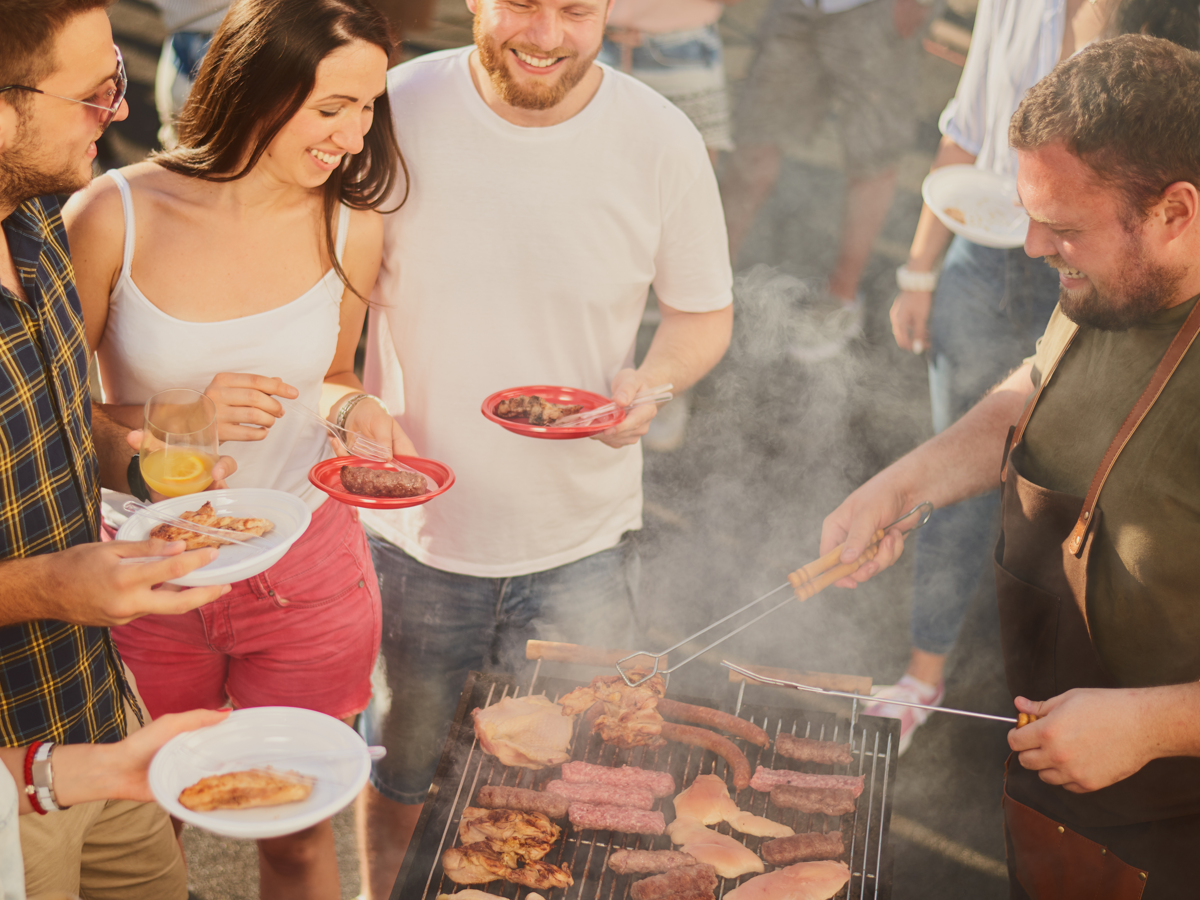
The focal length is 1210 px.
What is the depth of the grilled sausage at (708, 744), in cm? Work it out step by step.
Opposite edges: (664, 722), (748, 781)
Physical span ≈ 27.2 cm
Span in pixels = √((748 - 664)² + (781 - 722)²) = 103 px
Distance = focal length · physical span / span in pixels = 1210 · 27.2 / 103 = 319.5 cm
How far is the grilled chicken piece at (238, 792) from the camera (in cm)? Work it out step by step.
Opposite edges: (177, 797), (315, 780)
Physical span ≈ 27.7 cm
Span in pixels = √((315 - 177)² + (797 - 780)²) = 139 px
Distance = focal length · physical span / span in pixels = 1210 · 27.7 / 139 = 241.1 cm
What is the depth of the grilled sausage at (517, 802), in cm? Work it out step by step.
Opposite edges: (478, 794), (567, 807)
Physical span ≈ 22.5 cm
Span in pixels = √((567 - 478)² + (807 - 794)²) = 90 px
Distance = focal length · physical span / span in pixels = 1210 · 22.5 / 90 = 302.5 cm
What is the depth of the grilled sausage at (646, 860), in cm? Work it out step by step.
Opposite edges: (607, 861), (697, 861)
Physical span ≈ 21.5 cm
Span in pixels = 697 - 607 = 90 px
Distance = focal length · physical span / span in pixels = 1210 · 21.5 / 90 = 289.1 cm
